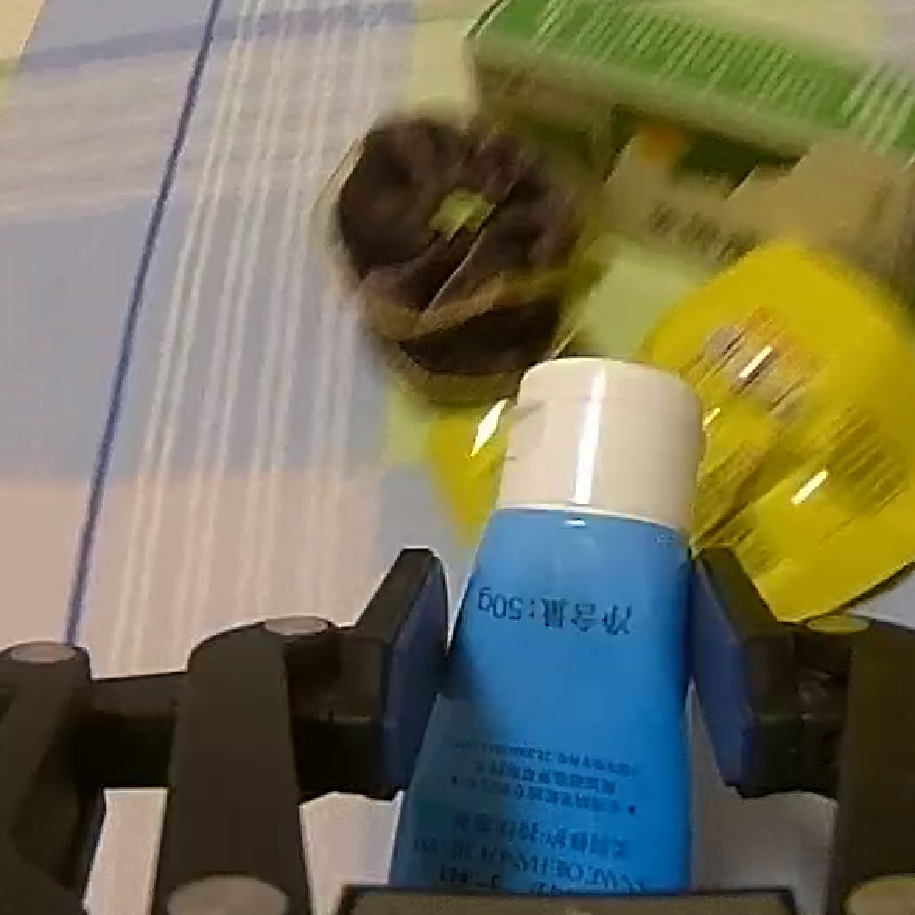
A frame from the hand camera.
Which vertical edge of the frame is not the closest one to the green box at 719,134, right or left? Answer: left
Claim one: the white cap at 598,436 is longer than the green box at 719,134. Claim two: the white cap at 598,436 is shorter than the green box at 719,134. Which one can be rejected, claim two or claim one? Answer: claim one
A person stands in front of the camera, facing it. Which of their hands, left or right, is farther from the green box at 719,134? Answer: right
